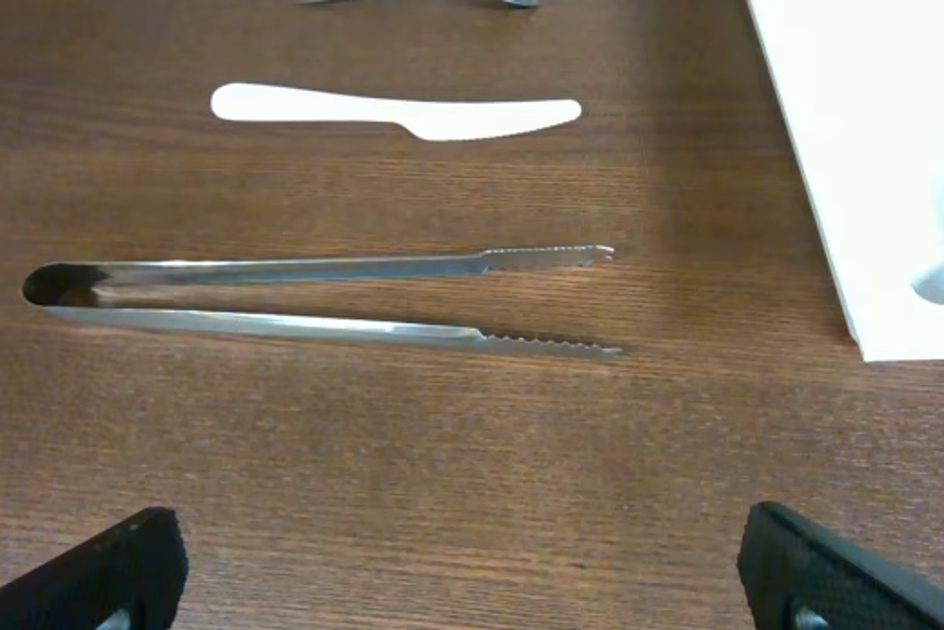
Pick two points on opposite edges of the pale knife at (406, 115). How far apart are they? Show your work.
Real size ≈ 17.0 cm
Edges: (211, 105), (561, 123)
Apparent size = √((561 − 211)² + (123 − 105)²) = 350 px
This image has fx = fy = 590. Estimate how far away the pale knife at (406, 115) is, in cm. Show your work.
Depth = focal length × real size ÷ apparent size = 590 × 17.0 ÷ 350 = 28.7 cm
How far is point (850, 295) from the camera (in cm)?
15.8
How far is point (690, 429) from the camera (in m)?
0.194
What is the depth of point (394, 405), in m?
0.208
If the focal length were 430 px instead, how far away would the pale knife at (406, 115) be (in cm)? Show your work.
Depth = focal length × real size ÷ apparent size = 430 × 17.0 ÷ 350 = 20.9 cm
